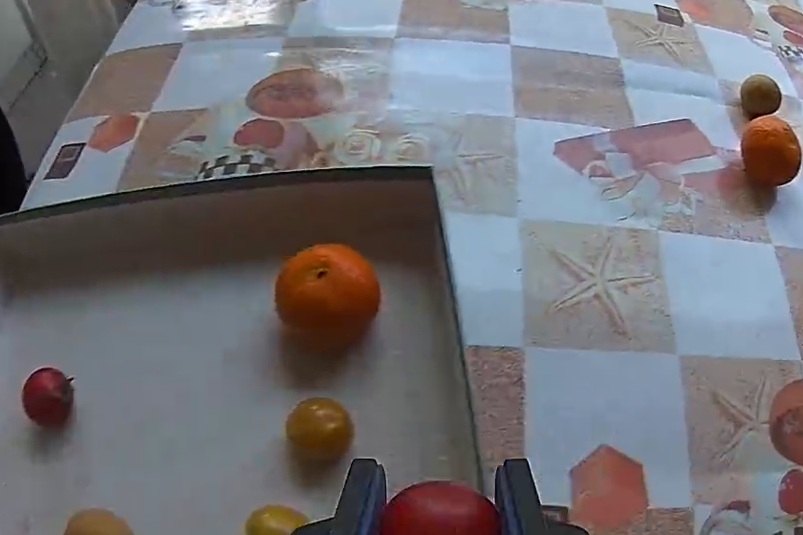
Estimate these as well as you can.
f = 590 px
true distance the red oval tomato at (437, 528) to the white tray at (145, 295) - 7.1 in
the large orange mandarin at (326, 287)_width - 1.5 in
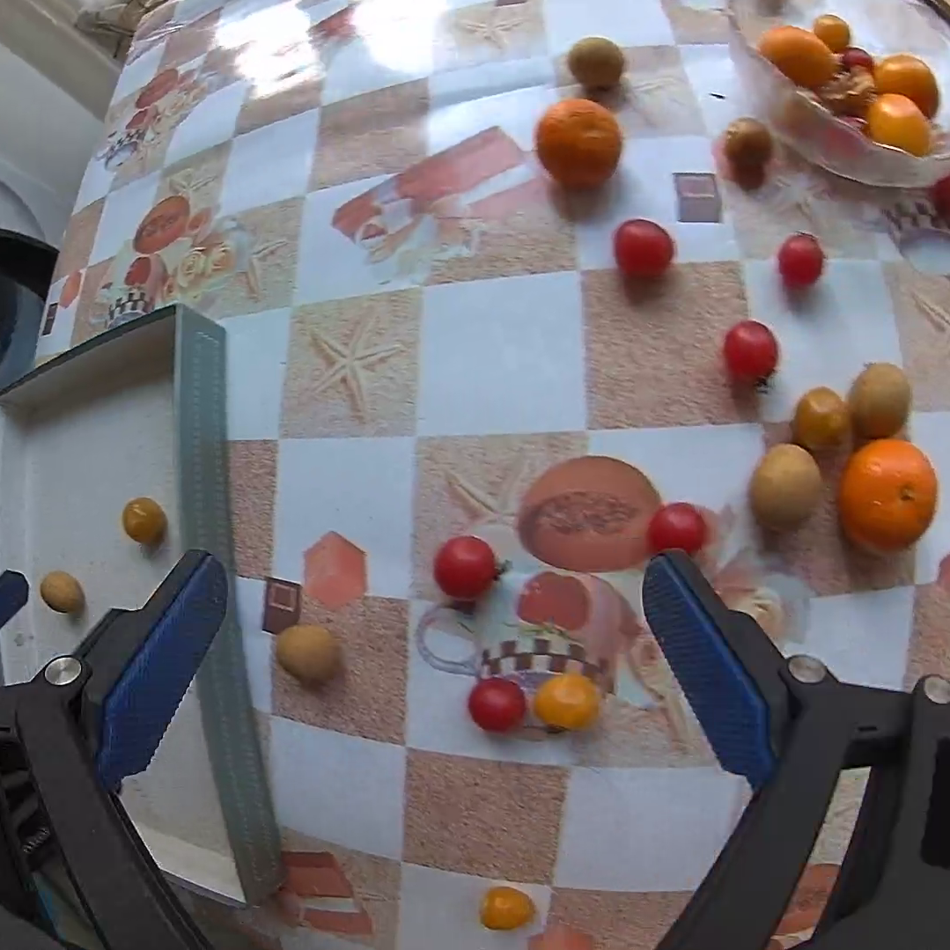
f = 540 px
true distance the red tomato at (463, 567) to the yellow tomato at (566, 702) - 2.3 in
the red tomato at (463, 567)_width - 0.9 in
